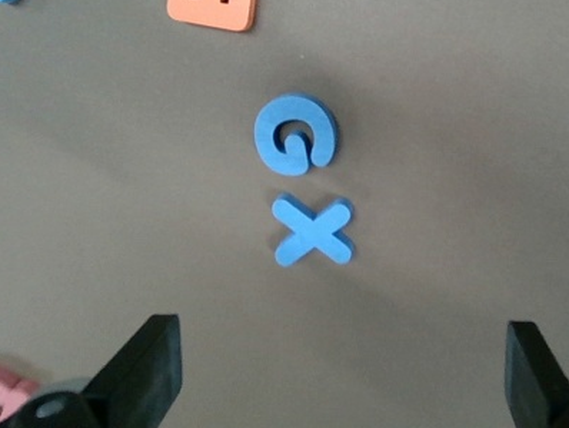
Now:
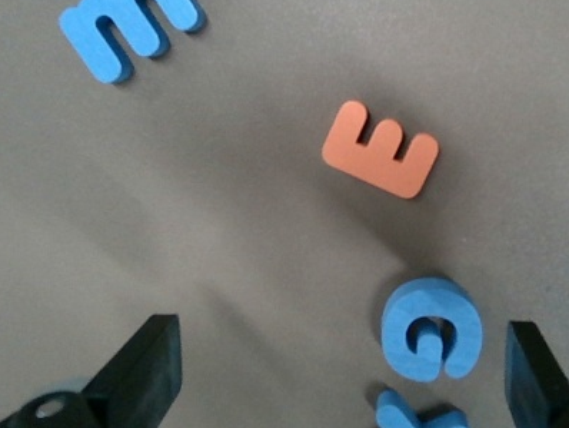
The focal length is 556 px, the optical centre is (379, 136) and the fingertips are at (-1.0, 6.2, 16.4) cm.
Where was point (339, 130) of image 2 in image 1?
out of view
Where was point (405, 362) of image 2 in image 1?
[280, 162]
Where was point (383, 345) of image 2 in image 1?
[259, 152]
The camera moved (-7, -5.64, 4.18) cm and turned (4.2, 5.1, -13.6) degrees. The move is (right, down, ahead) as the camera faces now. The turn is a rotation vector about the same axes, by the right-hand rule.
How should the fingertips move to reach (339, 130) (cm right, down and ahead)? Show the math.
In image 1: out of view, so can't triangulate
Estimated depth ≈ 16.3 cm
Right of the camera = (x − centre x) × depth ÷ focal length = (339 − 379) × 16.3 ÷ 556 = -1.2 cm
Down from the camera = (y − centre y) × depth ÷ focal length = (130 − 136) × 16.3 ÷ 556 = -0.2 cm
From the fingertips = (right, down, depth) − fingertips = (-1.2, -0.2, 16.3) − (-1.0, 6.2, 16.4) = (-0.2, -6.4, -0.1) cm
Between the fingers? no
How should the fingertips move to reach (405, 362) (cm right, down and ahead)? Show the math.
In image 1: (280, 162)
Lens distortion: small
Without the rotation = (280, 162) rotated by (-4.2, -5.1, 13.6) degrees = (219, 173)
Shift in y = 173 − 362 = -189 px
Pixels from centre = 173 − 136 = 37 px
Depth = (focal length × move down − pixels from centre × move ahead) ÷ shift = (556 × (-5.64) − 37 × 4.18) ÷ (-189) = (-3135.84 − 154.66) ÷ (-189) = -3290.5 ÷ (-189) = 17.4 cm
Right of the camera = (x − centre x) × depth ÷ focal length = (405 − 379) × 17.4 ÷ 556 = 0.8 cm
Down from the camera = (y − centre y) × depth ÷ focal length = (362 − 136) × 17.4 ÷ 556 = 7.1 cm
From the fingertips = (right, down, depth) − fingertips = (0.8, 7.1, 17.4) − (-1.0, 6.2, 16.4) = (1.8, 0.9, 1.0) cm
Between the fingers? maybe
